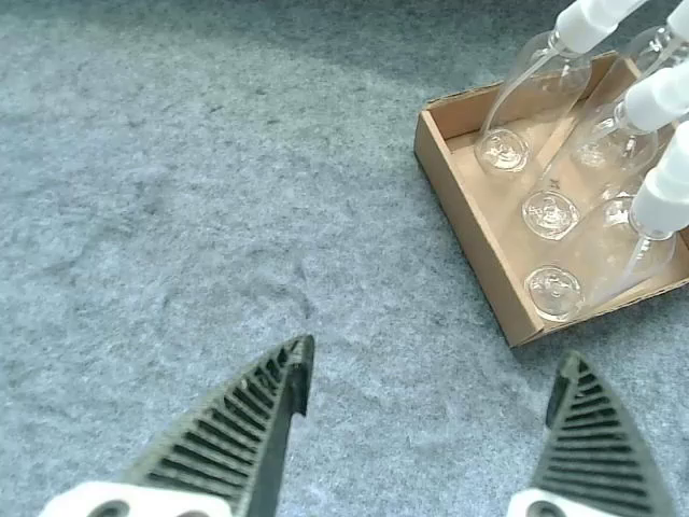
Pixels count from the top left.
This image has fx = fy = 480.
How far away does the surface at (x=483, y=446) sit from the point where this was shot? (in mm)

~272 millimetres

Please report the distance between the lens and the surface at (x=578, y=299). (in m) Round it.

~0.30 metres

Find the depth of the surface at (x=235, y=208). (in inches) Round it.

~12 inches

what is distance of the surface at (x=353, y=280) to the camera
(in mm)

~303 millimetres

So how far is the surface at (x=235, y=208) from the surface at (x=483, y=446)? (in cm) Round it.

~21 centimetres

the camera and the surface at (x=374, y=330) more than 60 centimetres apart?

no

